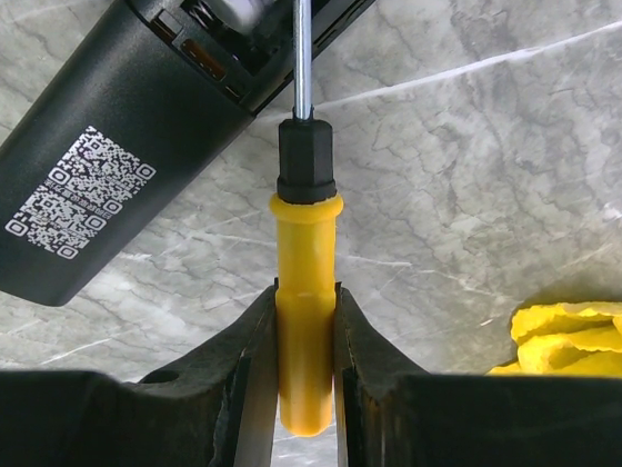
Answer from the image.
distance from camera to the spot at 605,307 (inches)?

Around 8.4 inches.

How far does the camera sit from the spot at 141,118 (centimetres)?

Approximately 10.5 centimetres.

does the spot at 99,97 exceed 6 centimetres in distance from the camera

yep

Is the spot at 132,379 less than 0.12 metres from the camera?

nope

